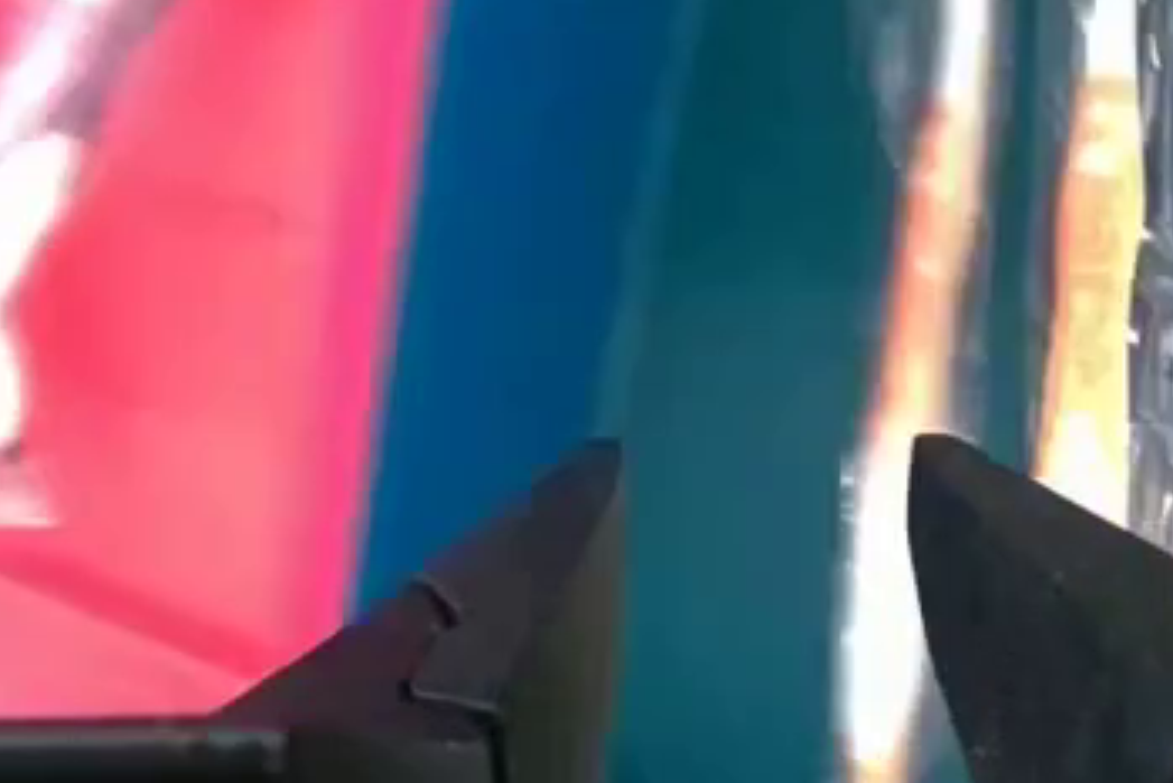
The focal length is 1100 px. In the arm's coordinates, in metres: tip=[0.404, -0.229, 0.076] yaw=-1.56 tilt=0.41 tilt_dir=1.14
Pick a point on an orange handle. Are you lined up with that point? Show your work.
Orange handle: at (1083, 431)
Going straight down, the gripper lands at: (911, 357)
Gap right in the image: about 0.026 m
Gap up in the image: about -0.008 m
Image right, in the arm's axes = (cos(yaw), sin(yaw)) = (cos(-1.56), sin(-1.56)) = (0.011, -1.000)
Image up, in the arm's axes = (-sin(yaw), cos(yaw)) = (1.000, 0.011)
Move = gap right * image right + gap up * image up = 0.026 * (0.011, -1.000) + (-0.008) * (1.000, 0.011) = (-0.008, -0.026) m
New position = tip + move = (0.404, -0.229) + (-0.008, -0.026) = (0.396, -0.255) m
Length of the move = sqrt((-0.008)^2 + (-0.026)^2) = 0.027 m
Lined up (within 0.02 m)? 0.027 >= 0.02, so no
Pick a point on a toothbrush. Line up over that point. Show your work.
Toothbrush: at (1107, 253)
Going straight down, the gripper lands at: (911, 357)
Gap right in the image: about 0.027 m
Gap up in the image: about 0.018 m
Image right, in the arm's axes = (cos(yaw), sin(yaw)) = (cos(-1.56), sin(-1.56)) = (0.011, -1.000)
Image up, in the arm's axes = (-sin(yaw), cos(yaw)) = (1.000, 0.011)
Move = gap right * image right + gap up * image up = 0.027 * (0.011, -1.000) + 0.018 * (1.000, 0.011) = (0.018, -0.027) m
New position = tip + move = (0.404, -0.229) + (0.018, -0.027) = (0.422, -0.256) m
Length of the move = sqrt(0.018^2 + (-0.027)^2) = 0.032 m
Lined up to begin with (within 0.02 m)? 0.032 >= 0.02, so no
